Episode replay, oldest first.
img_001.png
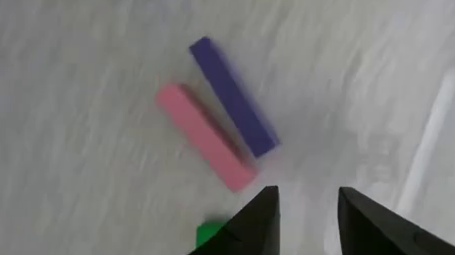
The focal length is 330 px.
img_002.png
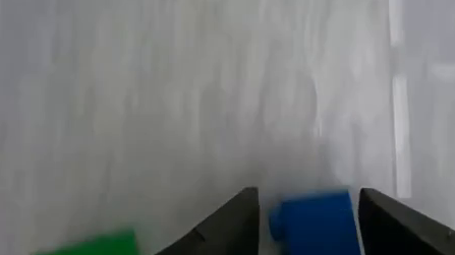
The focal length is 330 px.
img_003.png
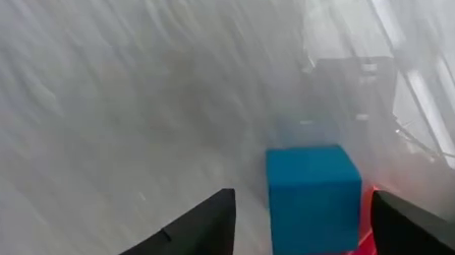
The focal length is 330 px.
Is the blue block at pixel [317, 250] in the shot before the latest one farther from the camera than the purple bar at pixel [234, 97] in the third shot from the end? no
